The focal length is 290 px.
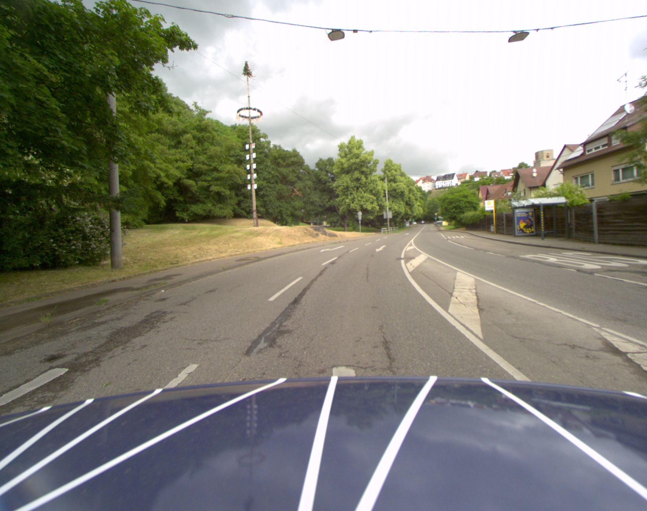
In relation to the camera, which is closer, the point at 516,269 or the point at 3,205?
the point at 3,205

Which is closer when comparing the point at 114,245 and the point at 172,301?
the point at 172,301

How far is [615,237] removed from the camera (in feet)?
42.1

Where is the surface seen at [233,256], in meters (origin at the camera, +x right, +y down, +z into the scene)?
(-4.79, 0.02, 15.95)

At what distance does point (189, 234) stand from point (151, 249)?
779cm

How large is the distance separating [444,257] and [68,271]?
1501cm

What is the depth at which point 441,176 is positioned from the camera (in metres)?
35.7

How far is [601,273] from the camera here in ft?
28.0

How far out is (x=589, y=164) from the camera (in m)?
25.8

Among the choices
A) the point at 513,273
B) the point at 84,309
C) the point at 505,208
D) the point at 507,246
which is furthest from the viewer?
the point at 505,208

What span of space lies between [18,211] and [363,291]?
834cm

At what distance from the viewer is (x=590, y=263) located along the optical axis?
10.1 m

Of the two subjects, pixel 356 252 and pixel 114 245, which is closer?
pixel 114 245

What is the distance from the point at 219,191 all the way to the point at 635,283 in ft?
137

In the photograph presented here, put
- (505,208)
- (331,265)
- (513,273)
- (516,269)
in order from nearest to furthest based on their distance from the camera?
(513,273), (516,269), (331,265), (505,208)

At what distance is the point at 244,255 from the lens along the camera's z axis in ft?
54.9

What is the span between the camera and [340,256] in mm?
16113

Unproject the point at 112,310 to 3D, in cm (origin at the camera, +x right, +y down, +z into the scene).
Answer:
(-441, 112, 645)

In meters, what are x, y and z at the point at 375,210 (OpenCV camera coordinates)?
(7.88, -6.78, 43.27)

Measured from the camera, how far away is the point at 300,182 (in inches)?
2356

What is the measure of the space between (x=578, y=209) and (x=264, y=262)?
1763 cm

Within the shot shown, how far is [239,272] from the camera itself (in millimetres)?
11491

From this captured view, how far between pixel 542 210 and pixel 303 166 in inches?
1893
